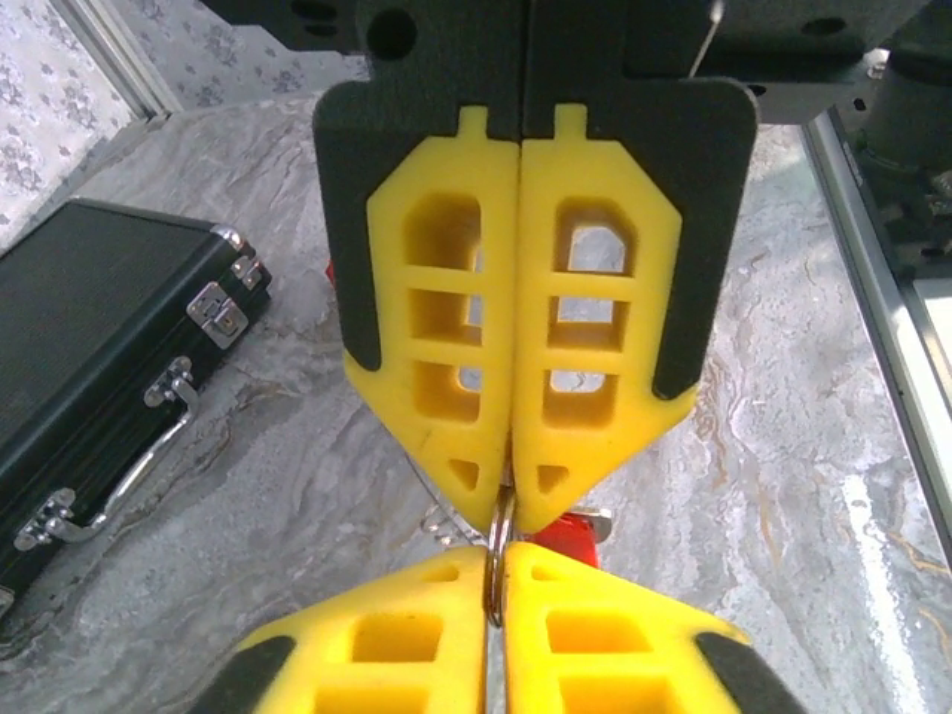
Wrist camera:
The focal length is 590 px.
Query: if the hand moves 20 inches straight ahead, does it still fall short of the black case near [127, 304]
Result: nope
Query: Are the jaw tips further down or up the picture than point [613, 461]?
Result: down
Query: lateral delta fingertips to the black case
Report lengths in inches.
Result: left: 9 inches
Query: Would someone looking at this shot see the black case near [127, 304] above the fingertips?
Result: yep
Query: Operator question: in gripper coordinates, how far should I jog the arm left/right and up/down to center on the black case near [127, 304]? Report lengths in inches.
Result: left: 9 inches / down: 2 inches
